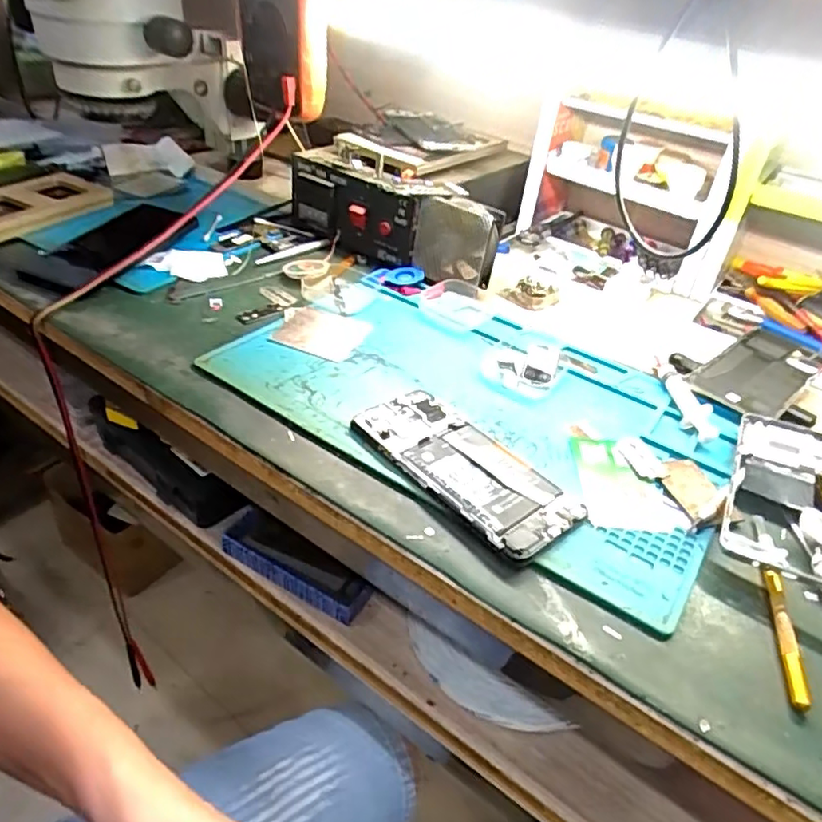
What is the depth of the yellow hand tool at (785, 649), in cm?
33.5
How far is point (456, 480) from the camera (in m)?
0.408
